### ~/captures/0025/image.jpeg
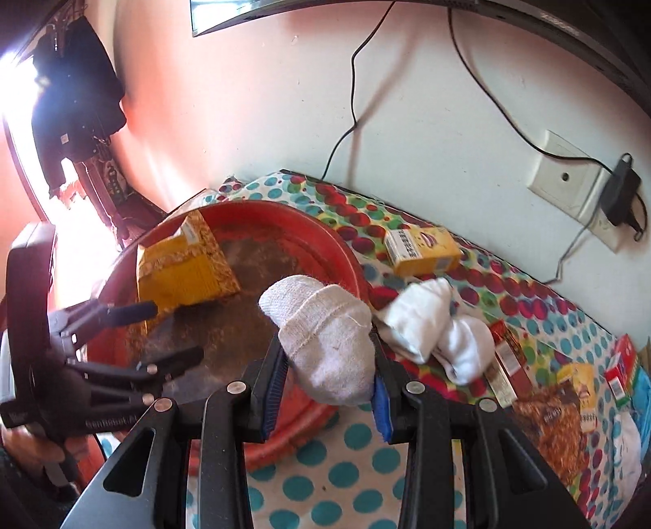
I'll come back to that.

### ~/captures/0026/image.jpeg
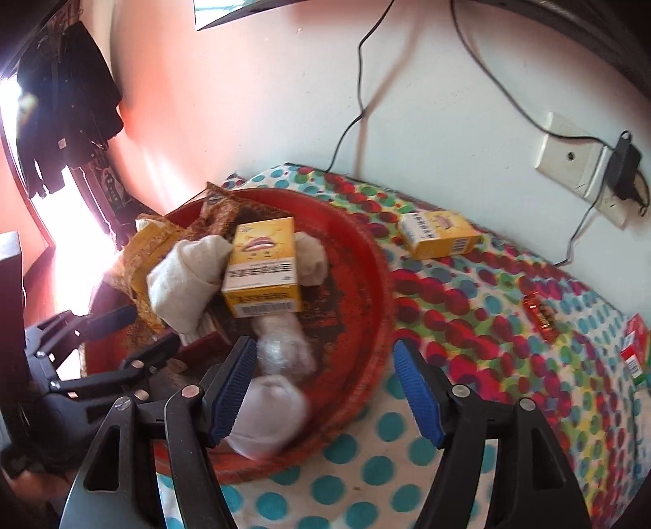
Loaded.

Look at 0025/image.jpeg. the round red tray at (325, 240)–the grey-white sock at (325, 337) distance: 197 mm
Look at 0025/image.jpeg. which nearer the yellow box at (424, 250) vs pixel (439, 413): Pixel (439, 413)
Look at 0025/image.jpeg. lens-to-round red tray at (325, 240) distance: 283 mm
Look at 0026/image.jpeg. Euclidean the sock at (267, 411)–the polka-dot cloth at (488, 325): 216 mm
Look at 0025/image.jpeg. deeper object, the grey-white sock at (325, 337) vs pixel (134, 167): Pixel (134, 167)
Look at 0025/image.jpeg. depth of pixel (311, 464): 161 mm
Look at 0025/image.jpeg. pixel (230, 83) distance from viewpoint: 381 mm
